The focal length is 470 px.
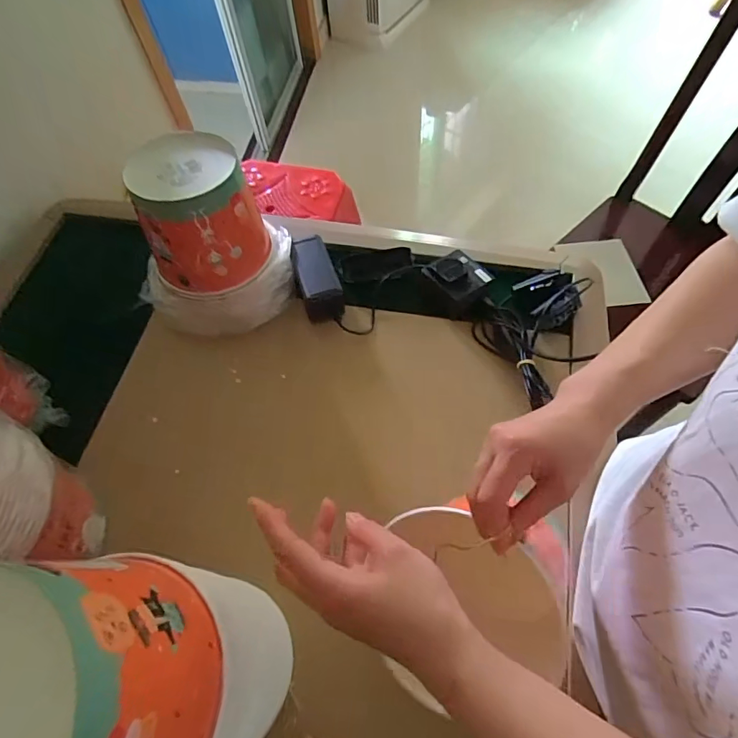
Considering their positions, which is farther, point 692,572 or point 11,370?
point 11,370

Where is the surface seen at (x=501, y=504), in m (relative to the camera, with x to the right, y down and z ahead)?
(0.089, 0.091, 0.316)

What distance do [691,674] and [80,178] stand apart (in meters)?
1.595

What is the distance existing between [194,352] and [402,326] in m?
0.290

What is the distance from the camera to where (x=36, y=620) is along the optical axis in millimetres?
200

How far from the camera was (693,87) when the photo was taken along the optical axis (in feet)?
3.339

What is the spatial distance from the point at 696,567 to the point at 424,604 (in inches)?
6.71

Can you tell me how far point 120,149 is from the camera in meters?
1.282

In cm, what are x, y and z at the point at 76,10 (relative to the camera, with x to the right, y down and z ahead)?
(-64.3, -78.8, 103.6)

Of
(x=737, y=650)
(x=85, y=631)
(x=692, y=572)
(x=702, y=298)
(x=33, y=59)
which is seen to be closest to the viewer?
(x=85, y=631)

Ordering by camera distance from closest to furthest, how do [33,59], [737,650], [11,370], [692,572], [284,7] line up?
[737,650], [692,572], [11,370], [33,59], [284,7]

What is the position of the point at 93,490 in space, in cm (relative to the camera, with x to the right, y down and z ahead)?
(-32.6, 14.4, 55.8)

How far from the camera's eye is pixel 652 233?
121.5cm

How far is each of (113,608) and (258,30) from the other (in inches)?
96.31

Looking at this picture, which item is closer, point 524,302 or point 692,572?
point 692,572

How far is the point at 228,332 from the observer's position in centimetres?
66.3

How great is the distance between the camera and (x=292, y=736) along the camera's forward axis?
1.454 ft

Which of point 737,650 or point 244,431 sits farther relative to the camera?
point 244,431

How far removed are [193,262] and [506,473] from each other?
459 mm

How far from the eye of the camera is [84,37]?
1.080m

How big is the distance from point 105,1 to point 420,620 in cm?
139.1

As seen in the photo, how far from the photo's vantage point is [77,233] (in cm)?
76.2

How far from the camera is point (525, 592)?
0.459 meters
